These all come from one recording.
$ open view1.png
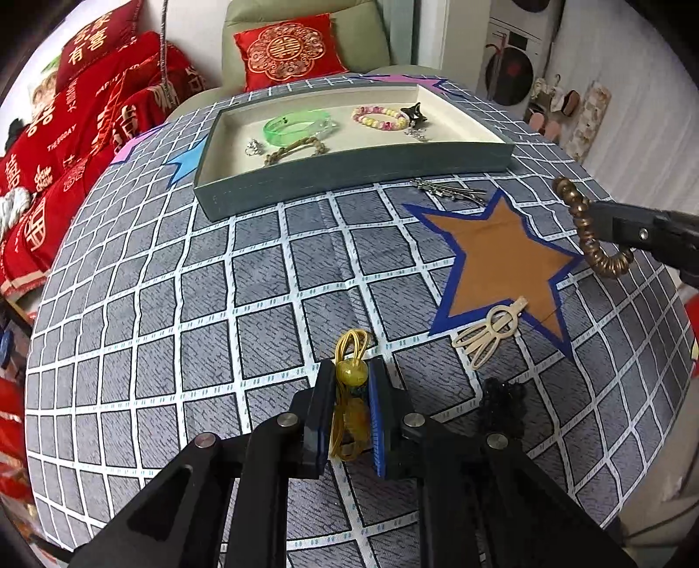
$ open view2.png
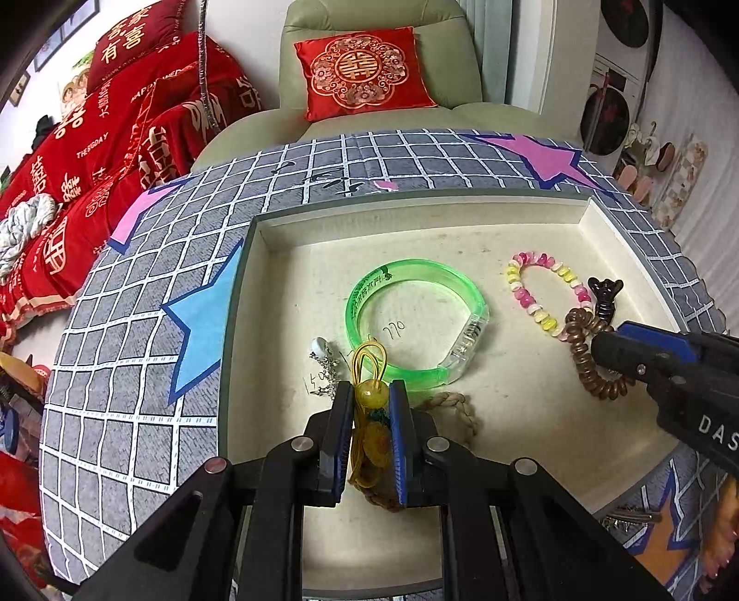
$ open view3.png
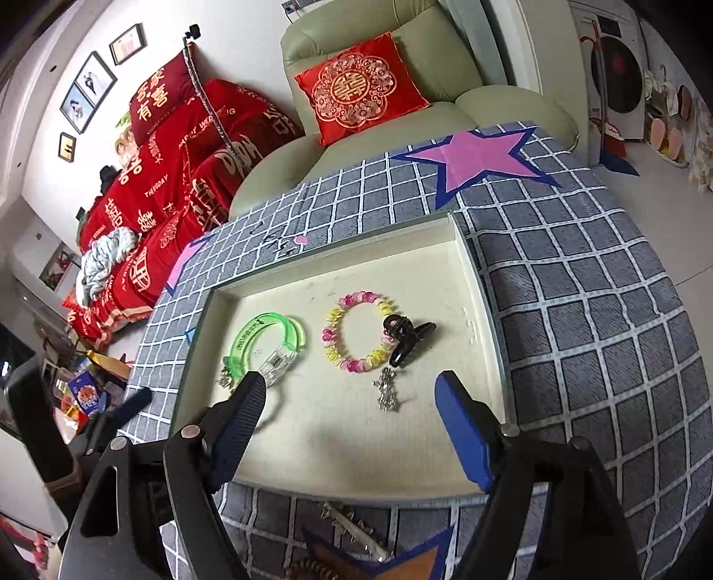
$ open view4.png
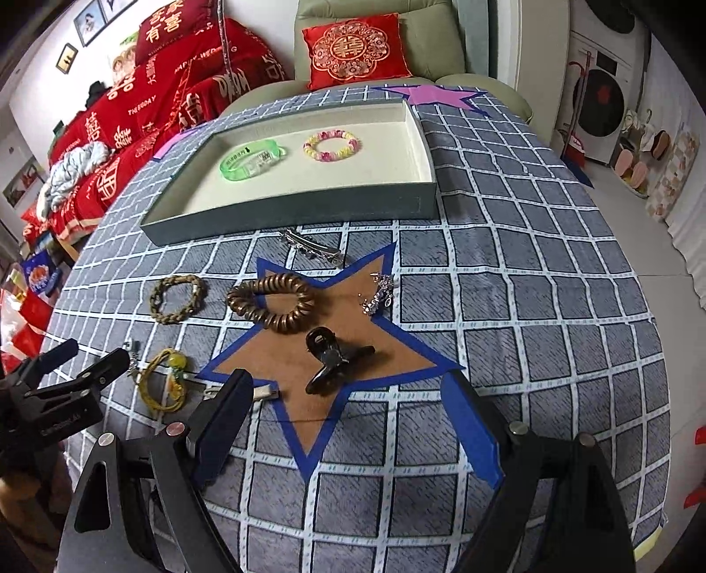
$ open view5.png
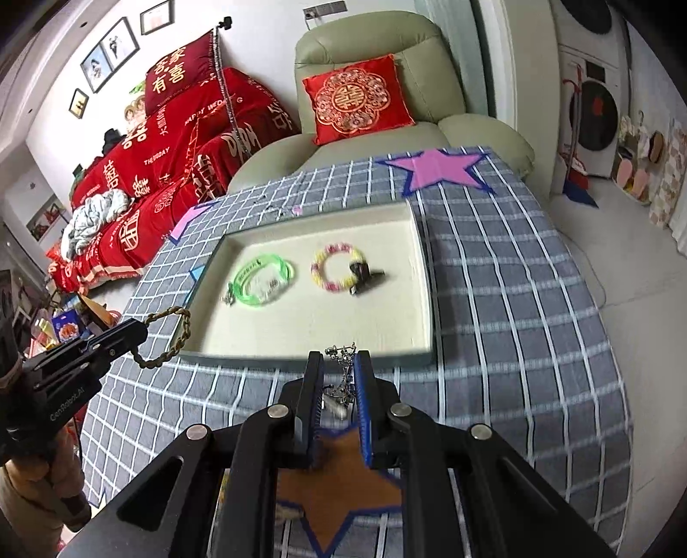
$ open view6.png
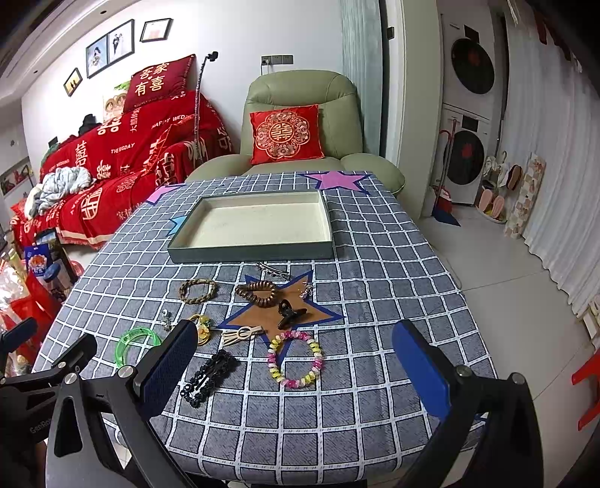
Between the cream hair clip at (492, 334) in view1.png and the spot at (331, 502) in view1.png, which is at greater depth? the cream hair clip at (492, 334) in view1.png
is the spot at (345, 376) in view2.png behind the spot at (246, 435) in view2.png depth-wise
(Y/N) Y
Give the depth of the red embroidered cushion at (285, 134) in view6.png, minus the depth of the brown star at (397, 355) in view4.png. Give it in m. 1.001 m
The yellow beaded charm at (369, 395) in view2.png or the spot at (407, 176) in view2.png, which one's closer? the yellow beaded charm at (369, 395) in view2.png
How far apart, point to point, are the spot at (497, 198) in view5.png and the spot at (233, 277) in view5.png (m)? 0.415 m
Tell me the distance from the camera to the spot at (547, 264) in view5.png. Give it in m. 0.248 m
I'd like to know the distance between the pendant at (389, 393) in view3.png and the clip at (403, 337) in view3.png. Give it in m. 0.041 m
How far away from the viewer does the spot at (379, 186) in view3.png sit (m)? 0.340 m
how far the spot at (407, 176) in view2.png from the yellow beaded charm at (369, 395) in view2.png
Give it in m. 0.229 m
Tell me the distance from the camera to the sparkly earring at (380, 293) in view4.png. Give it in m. 0.171 m
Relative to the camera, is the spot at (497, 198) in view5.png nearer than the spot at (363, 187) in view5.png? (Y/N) Y
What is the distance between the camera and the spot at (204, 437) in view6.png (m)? 0.173 m
